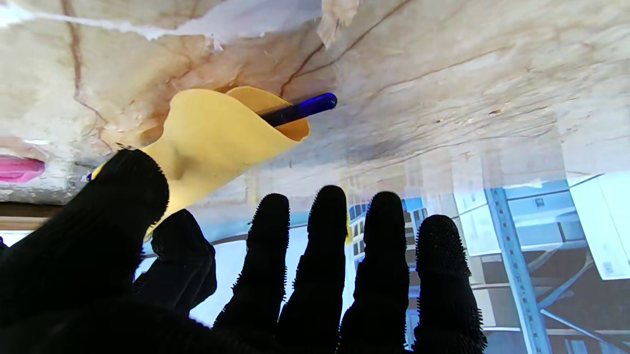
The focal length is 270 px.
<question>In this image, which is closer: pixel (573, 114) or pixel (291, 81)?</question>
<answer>pixel (291, 81)</answer>
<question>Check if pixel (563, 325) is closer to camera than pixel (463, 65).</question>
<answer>no</answer>
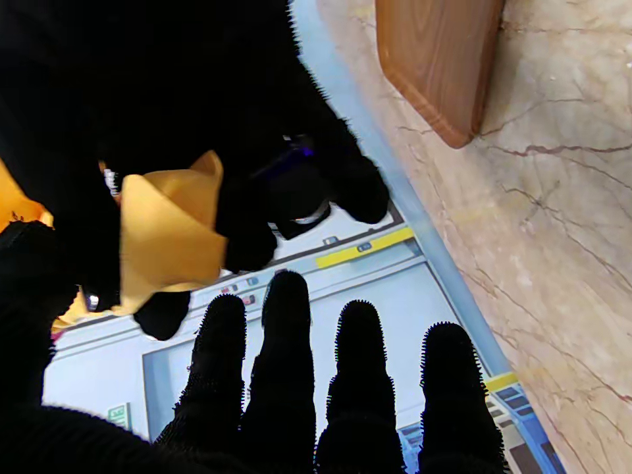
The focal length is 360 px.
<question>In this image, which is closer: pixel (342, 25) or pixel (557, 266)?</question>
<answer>pixel (557, 266)</answer>
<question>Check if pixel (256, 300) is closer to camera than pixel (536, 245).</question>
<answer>no</answer>
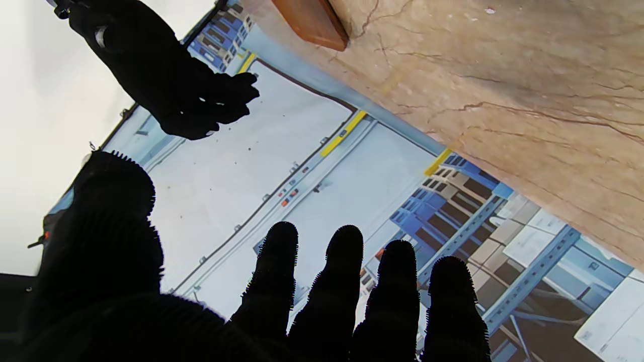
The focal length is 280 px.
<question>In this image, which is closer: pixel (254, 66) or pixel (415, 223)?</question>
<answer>pixel (415, 223)</answer>
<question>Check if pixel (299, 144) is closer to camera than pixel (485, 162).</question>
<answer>no</answer>
